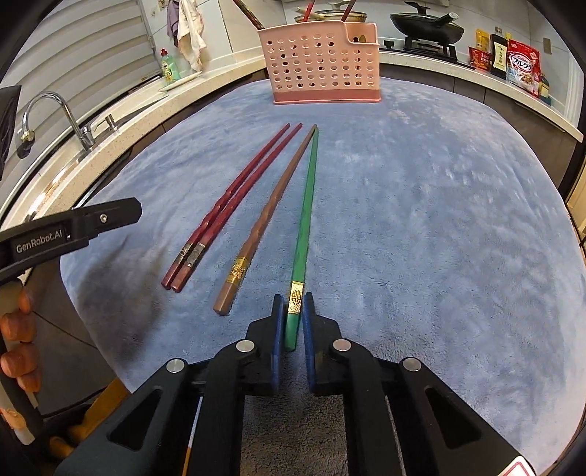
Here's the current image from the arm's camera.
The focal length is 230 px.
For this image, is the camera closer to the spot at pixel (274, 103) or not, when compared with the pink holder at (321, 62)? Reply YES or NO.
NO.
Depth to the spot at pixel (452, 268), please. Report lengths in millimetres.
122
Work out how far the spot at pixel (190, 142) is from the camera's viewpoint. Report lengths in millimetres.
299
Say the depth of the spot at pixel (169, 263). Report lengths in millimetres.
161
The spot at pixel (371, 275) or the spot at pixel (263, 235): which one is nearer the camera?
spot at pixel (371, 275)
how far between the spot at pixel (371, 275) and the pink holder at (321, 62)
Report lengths in millimetres.
327
